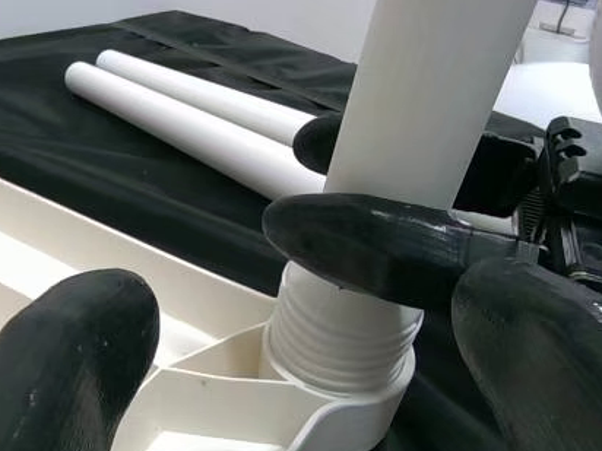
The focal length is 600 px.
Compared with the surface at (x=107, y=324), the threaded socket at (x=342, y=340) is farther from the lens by 112 millimetres.
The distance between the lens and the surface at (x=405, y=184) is 167 millimetres.
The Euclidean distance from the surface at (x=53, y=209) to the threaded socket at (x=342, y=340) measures 146 millimetres.
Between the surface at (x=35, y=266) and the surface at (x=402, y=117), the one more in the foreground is the surface at (x=402, y=117).
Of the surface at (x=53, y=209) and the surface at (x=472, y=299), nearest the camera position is the surface at (x=472, y=299).
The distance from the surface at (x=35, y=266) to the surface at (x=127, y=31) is 398 millimetres.
